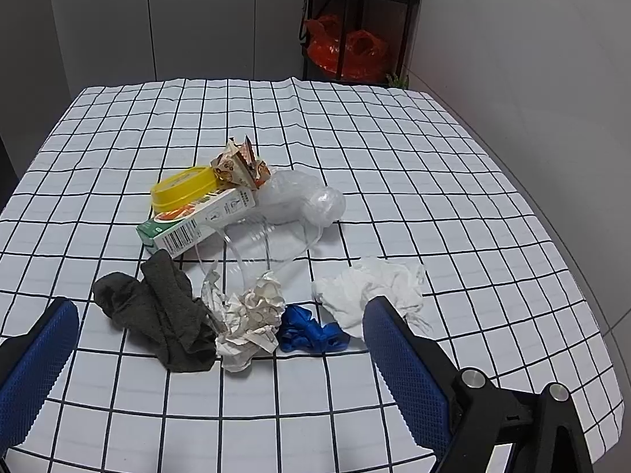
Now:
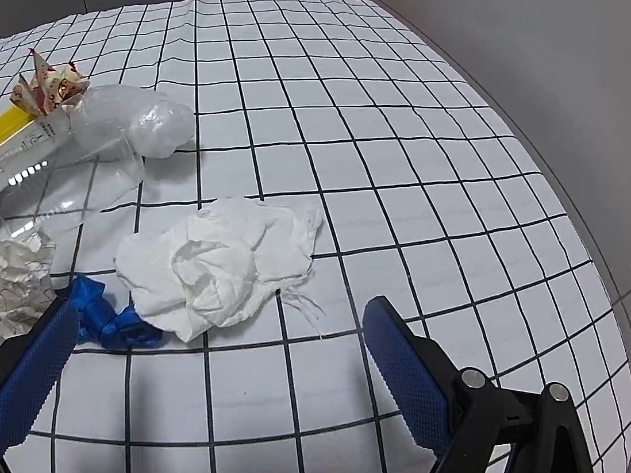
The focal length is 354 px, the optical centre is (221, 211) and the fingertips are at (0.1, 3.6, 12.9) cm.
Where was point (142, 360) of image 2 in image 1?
[333, 359]
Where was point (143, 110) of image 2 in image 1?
[317, 193]
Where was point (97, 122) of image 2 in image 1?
[288, 198]
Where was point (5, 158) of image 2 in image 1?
[211, 216]
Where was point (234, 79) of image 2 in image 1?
[347, 167]
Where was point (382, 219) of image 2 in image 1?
[455, 273]
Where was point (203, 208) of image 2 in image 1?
[354, 263]
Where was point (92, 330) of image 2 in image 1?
[312, 340]
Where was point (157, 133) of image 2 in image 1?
[328, 211]
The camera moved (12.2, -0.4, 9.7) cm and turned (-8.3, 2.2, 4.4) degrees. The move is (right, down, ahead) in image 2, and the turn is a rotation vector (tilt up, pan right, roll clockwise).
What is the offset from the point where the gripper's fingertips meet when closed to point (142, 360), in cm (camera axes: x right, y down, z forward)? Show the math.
In image 1: (333, 359)
Lens distortion: too large to triangulate
Estimated depth ≈ 16.0 cm
Right of the camera ≈ -3.9 cm
Down from the camera ≈ 7.3 cm
From the fingertips = (right, down, depth) − fingertips = (-3.9, 7.3, 16.0) − (0.1, 3.6, 12.9) = (-4.0, 3.7, 3.1) cm
Would the fingertips close on that exact spot? no
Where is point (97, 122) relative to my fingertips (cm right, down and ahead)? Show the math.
In image 1: (288, 198)
Lens distortion: small
With the camera's turn undone = (288, 198) rotated by (8.3, -2.2, -4.4) degrees = (272, 142)
Shift in x = 272 − 97 = 175 px
Pixels from centre = 272 − 221 = 51 px
Depth = (focal length × move right − pixels from centre × move ahead) / shift = (354 × 12.2 − 51 × 9.7) / 175 = (4318.8 − 494.7) / 175 = 3824.1 / 175 = 21.9 cm
Right of the camera ≈ -8.2 cm
Down from the camera ≈ -5.9 cm
From the fingertips = (right, down, depth) − fingertips = (-8.2, -5.9, 21.9) − (0.1, 3.6, 12.9) = (-8.3, -9.5, 9.0) cm
Would the fingertips close on that exact spot? no
